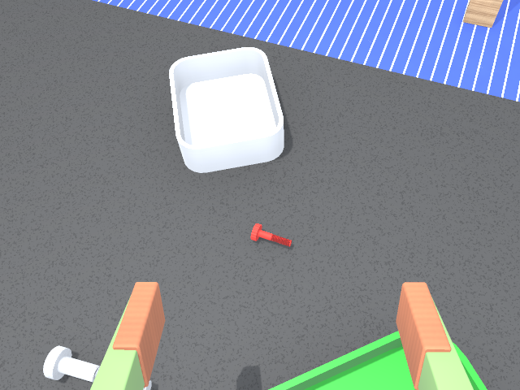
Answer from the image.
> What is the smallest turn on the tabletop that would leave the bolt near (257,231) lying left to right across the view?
22 degrees
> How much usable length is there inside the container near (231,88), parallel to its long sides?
74 mm
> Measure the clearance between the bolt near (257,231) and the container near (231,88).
45 mm
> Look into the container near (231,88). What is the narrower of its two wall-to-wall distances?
59 mm
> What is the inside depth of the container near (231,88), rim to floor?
21 mm
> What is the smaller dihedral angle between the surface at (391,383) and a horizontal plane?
0 degrees
